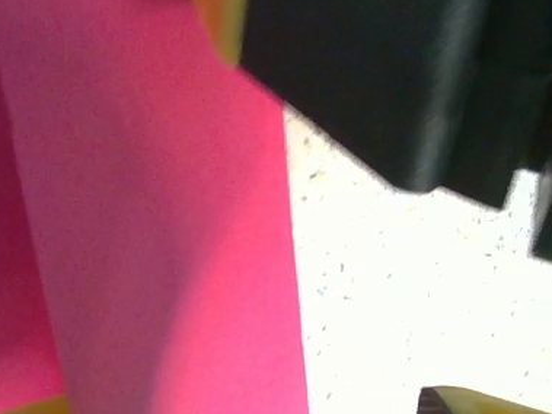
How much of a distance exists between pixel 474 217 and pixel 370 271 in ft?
0.206

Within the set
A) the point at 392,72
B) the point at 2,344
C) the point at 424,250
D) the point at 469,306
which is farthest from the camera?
the point at 469,306

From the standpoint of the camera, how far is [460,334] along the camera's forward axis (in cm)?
22.5

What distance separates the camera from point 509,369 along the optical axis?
0.851 ft

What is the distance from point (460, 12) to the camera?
0.248 ft

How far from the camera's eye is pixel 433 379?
0.216 m

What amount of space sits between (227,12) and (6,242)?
0.195 feet

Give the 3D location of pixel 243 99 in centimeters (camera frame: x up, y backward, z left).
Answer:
(2.5, -13.1, 0.7)

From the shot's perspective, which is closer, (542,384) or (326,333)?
(326,333)

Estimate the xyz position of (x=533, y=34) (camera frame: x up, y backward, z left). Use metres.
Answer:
(0.023, -0.077, -0.035)

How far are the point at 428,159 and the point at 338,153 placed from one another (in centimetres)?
8.0

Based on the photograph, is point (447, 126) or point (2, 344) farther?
point (2, 344)

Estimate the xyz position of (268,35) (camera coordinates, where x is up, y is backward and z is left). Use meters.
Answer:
(0.027, -0.088, 0.001)

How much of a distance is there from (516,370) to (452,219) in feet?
0.335

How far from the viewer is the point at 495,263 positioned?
0.778 feet

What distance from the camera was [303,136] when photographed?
0.504 feet

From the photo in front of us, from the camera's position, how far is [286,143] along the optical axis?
0.491ft

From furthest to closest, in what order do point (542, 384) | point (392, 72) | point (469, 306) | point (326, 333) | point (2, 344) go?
point (542, 384), point (469, 306), point (326, 333), point (2, 344), point (392, 72)

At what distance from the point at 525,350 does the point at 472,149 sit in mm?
218

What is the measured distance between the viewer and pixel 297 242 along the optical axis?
0.519 ft

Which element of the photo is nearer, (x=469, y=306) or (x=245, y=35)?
(x=245, y=35)

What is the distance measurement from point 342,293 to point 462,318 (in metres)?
0.076

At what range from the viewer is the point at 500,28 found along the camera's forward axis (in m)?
0.079
